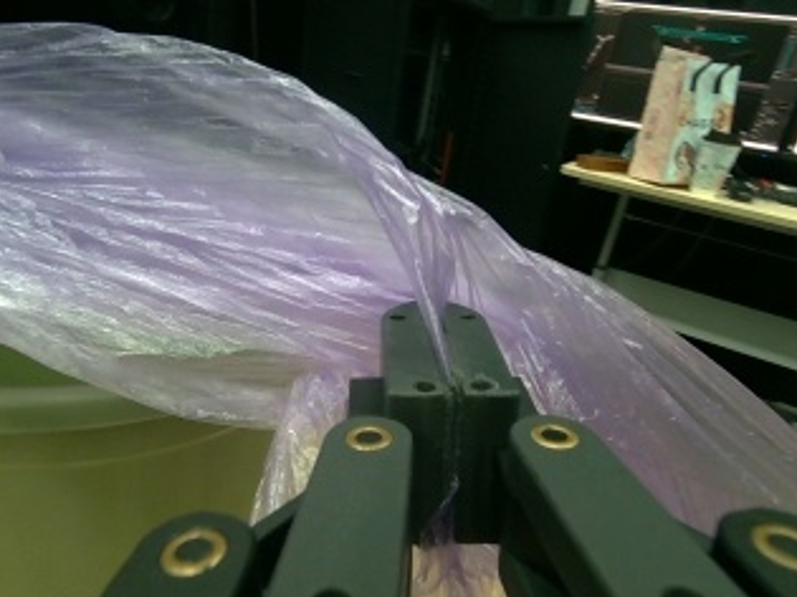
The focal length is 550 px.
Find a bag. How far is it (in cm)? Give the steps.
Location: (689, 107)
Endpoints: (670, 184), (702, 56)
Size in pixels = √((702 - 670)² + (184 - 56)²) = 132 px
Physical size ≈ 29.3 cm
Depth = focal length · physical size / size in pixels = 550 · 29.3 / 132 = 122.1 cm
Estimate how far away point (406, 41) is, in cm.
146.9
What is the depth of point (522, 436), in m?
0.07
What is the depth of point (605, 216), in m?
1.82
